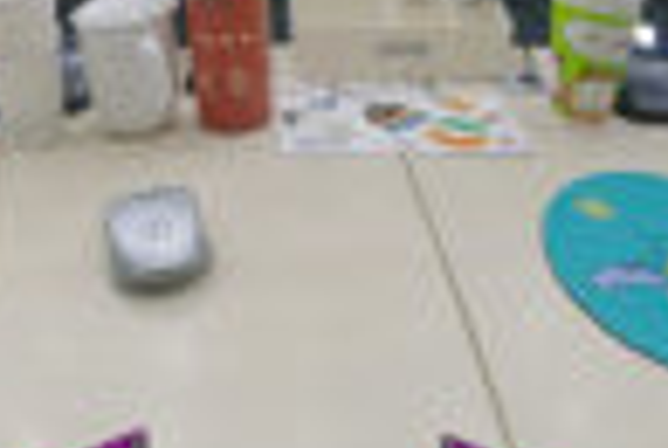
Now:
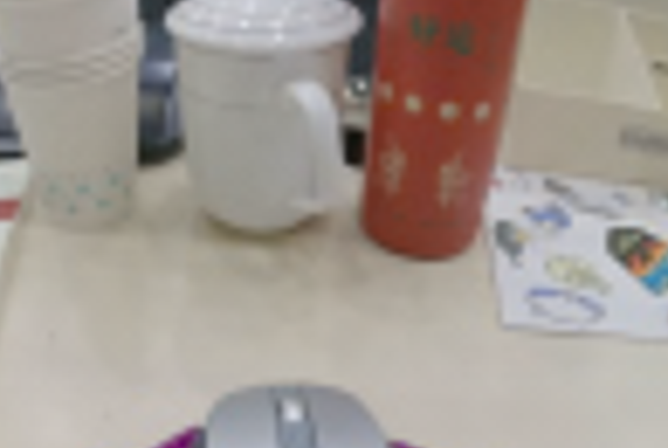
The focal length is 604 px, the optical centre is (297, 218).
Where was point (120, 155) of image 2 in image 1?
[52, 100]
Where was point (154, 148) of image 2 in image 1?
[73, 101]
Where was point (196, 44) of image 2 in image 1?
[88, 29]
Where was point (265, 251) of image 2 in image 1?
[143, 144]
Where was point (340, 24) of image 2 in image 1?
[164, 5]
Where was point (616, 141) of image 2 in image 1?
[375, 51]
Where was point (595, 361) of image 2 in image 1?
[339, 168]
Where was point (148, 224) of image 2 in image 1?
[73, 140]
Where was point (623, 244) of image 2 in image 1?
[375, 111]
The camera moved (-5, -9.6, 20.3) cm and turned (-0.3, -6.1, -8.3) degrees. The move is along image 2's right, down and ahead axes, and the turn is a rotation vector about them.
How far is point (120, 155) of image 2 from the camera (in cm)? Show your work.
In image 1: (52, 100)
Lens distortion: too large to triangulate
Estimated depth ≈ 29.3 cm
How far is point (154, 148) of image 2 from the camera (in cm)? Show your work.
In image 1: (73, 101)
Lens distortion: too large to triangulate
Estimated depth ≈ 36.0 cm
